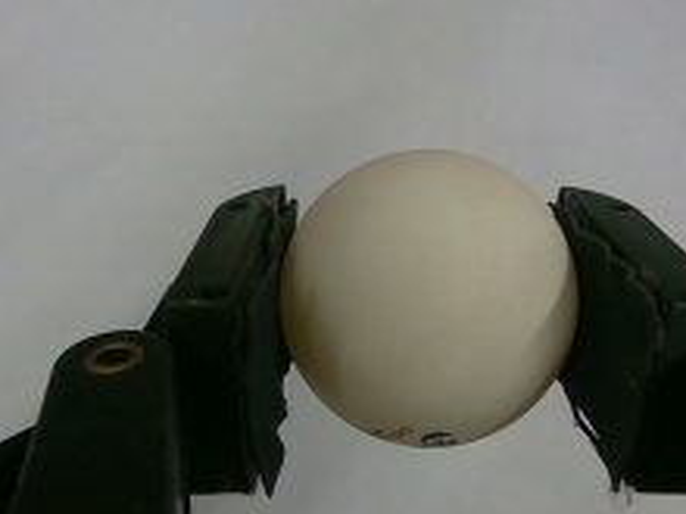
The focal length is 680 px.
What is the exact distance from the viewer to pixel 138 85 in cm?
26.5

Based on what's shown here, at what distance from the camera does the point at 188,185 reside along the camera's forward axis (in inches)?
9.83

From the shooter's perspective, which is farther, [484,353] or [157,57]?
[157,57]

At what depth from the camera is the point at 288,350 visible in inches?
3.68

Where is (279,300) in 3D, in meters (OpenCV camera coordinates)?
(-0.008, 0.006, 0.089)

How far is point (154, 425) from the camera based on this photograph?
0.062m

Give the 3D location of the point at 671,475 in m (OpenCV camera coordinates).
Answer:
(0.036, 0.024, 0.074)

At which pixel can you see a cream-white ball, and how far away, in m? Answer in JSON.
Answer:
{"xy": [428, 297], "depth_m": 0.072}

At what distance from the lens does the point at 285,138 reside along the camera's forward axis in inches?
10.11

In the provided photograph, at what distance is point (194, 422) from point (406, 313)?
0.028 meters

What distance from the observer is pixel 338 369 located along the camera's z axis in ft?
0.270

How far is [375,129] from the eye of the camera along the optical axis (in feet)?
0.847

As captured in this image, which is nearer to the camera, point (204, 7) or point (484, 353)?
point (484, 353)

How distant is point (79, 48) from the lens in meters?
0.271

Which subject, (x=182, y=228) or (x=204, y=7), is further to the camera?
(x=204, y=7)

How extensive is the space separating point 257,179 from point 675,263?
194 millimetres

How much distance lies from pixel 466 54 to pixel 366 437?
0.156 metres

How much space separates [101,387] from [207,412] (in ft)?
0.047
